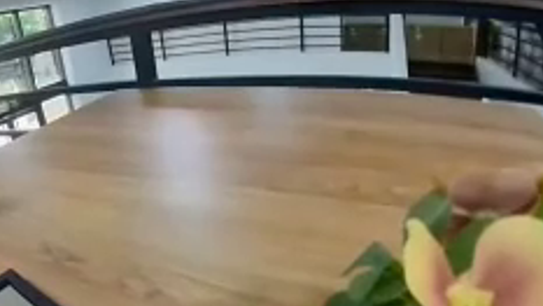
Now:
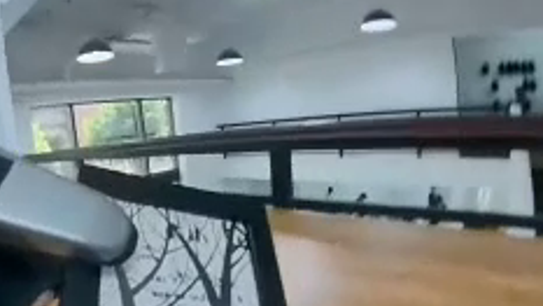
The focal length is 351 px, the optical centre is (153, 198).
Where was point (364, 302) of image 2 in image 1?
[202, 146]
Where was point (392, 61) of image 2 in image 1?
out of view
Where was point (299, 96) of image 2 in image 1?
out of view
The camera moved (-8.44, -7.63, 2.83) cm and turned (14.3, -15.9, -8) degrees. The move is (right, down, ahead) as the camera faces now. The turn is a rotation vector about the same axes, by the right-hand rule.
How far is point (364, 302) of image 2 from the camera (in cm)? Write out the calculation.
Match in image 1: (202, 146)
Lens distortion: too large to triangulate
Estimated depth: about 43.0 cm
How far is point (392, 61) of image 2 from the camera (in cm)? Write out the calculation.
Match in image 1: out of view, so can't triangulate
Estimated depth: about 458.6 cm
